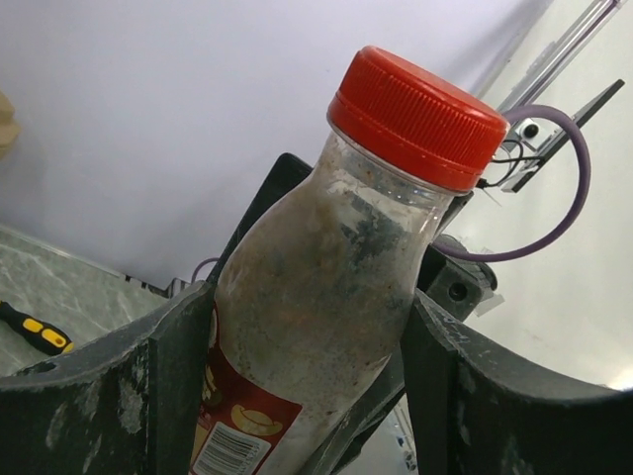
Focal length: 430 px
distance the spot at (310, 21) and the spot at (90, 118)
Options: 42 mm | 176 mm | 362 mm | 86 mm
362 mm
distance the spot at (150, 144) and the spot at (173, 326)
Options: 915 mm | 458 mm | 647 mm | 324 mm
647 mm
distance the spot at (355, 315) and the spot at (561, 280)
Options: 1215 mm | 2389 mm | 9243 mm | 4699 mm
1215 mm
Is the distance from the camera to the spot at (150, 144) greater than the distance to the spot at (355, 315)?
Options: No | Yes
Yes
